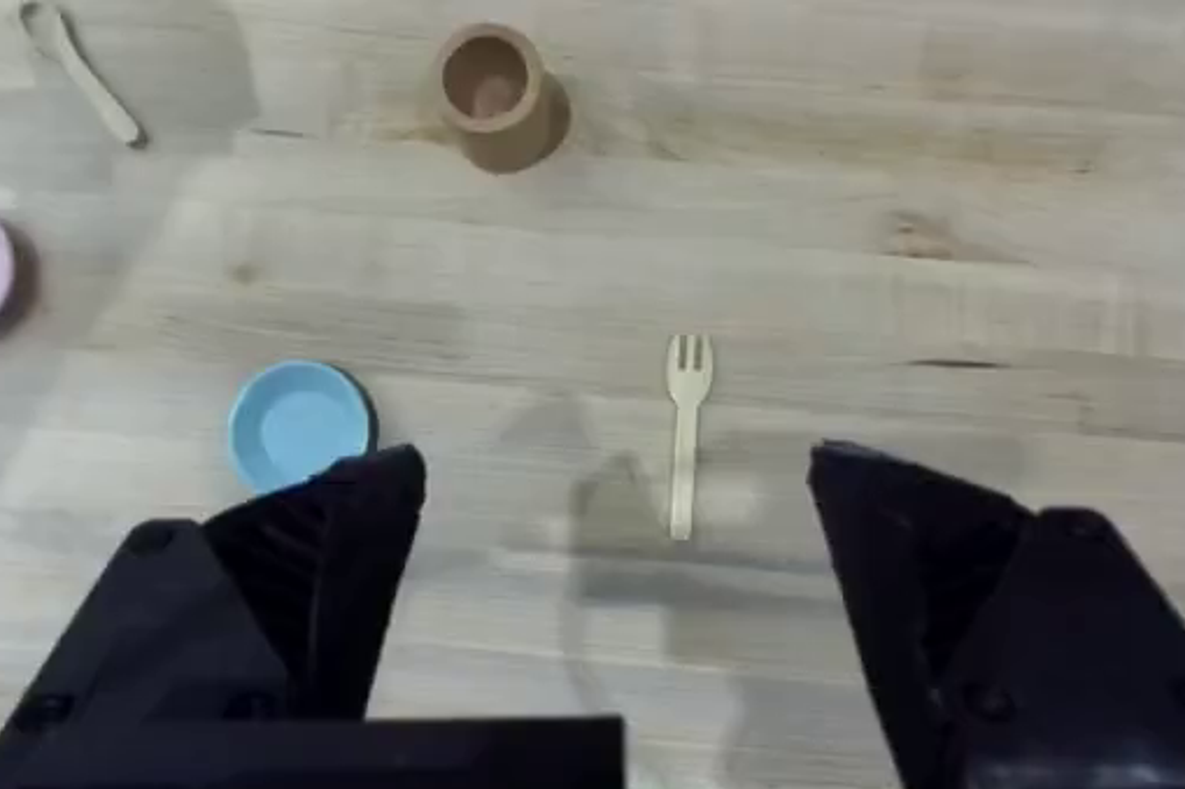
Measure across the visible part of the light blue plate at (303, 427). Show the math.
Actual size ≈ 7.7 cm
Edges: (232, 449), (359, 391)
Apparent size = sqrt((359 - 232)^2 + (449 - 391)^2) = 140 px
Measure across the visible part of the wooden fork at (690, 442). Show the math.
Actual size ≈ 11.1 cm
Edges: (690, 336), (690, 536)
Apparent size = 536 - 336 = 200 px
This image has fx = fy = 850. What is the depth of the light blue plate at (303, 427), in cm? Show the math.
Distance = focal length * actual size / apparent size = 850 * 7.7 / 140 = 46.8 cm
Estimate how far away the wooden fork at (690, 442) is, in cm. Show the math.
Distance = focal length * actual size / apparent size = 850 * 11.1 / 200 = 47.2 cm
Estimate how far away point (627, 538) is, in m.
0.469
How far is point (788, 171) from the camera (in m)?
0.483
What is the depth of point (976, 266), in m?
0.475
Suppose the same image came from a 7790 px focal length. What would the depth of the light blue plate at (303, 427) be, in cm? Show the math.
Distance = focal length * actual size / apparent size = 7790 * 7.7 / 140 = 428.4 cm
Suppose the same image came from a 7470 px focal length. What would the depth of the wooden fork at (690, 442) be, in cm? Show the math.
Distance = focal length * actual size / apparent size = 7470 * 11.1 / 200 = 414.6 cm
